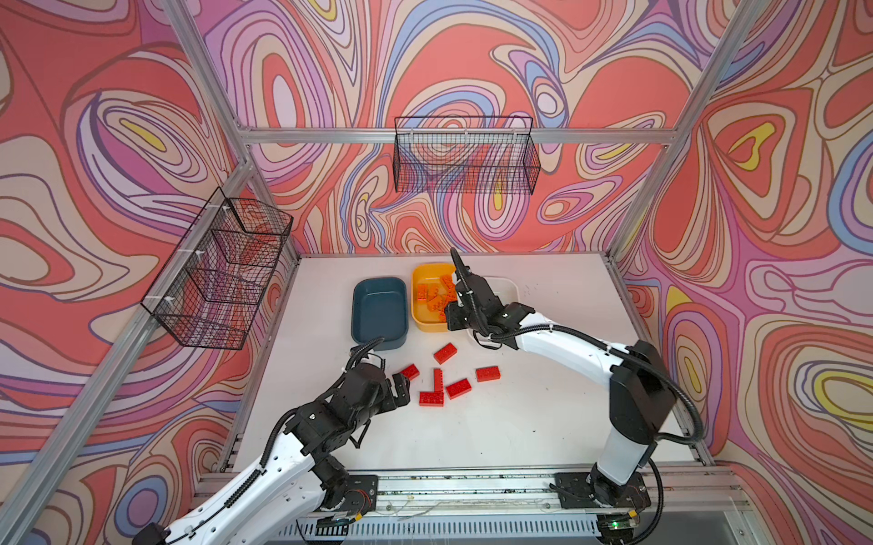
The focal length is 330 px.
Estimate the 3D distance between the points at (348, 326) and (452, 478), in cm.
48.2
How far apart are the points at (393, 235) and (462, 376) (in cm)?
57.7
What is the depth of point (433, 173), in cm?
105.3
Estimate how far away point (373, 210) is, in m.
1.148
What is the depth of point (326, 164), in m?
1.017
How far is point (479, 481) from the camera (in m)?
0.778
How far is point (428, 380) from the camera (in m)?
0.925
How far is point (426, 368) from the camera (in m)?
0.944
